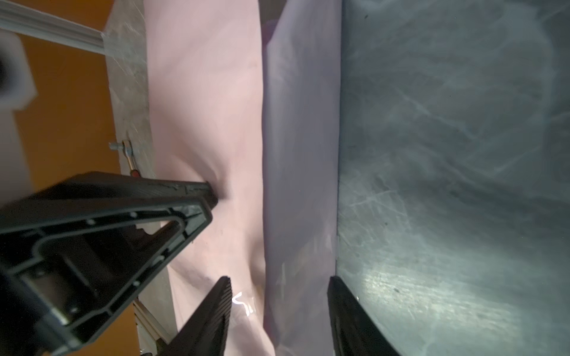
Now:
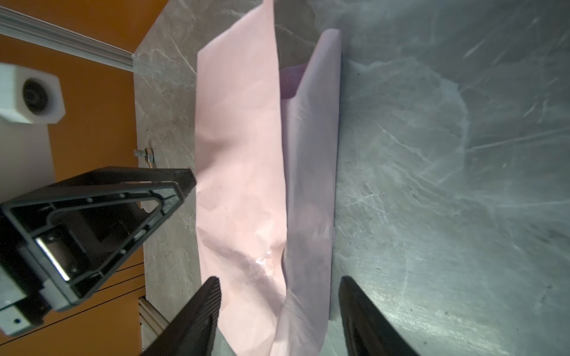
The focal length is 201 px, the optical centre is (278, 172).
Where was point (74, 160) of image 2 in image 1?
[45, 156]
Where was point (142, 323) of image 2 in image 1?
[138, 324]
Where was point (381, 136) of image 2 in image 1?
[402, 106]
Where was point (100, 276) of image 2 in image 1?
moved
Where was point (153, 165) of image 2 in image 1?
[132, 161]
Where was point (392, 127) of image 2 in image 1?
[419, 91]
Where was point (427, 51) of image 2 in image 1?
out of view
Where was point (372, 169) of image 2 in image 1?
[388, 155]
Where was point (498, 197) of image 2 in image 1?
out of view
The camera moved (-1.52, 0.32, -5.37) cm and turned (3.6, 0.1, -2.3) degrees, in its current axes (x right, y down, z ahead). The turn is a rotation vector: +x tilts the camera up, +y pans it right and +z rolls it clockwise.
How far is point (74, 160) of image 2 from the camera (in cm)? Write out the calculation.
Match in image 1: (45, 156)
Lens distortion: small
Without the rotation = (45, 156) rotated by (-3.6, -0.1, 2.3) degrees = (46, 159)
Parallax in x = 46 - 74 = -28 px
Pixels from centre = 46 - 278 = -232 px
Depth = (focal length * move right - pixels from centre * move ahead) / parallax = (201 * (-1.52) - (-232) * (-5.37)) / (-28) = (-305.52 - 1245.84) / (-28) = -1551.36 / (-28) = 55.4 cm
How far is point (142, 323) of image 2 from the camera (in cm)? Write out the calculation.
Match in image 1: (138, 324)
Lens distortion: small, but non-square pixels can throw off triangulation
Depth by eye ≈ 63.0 cm
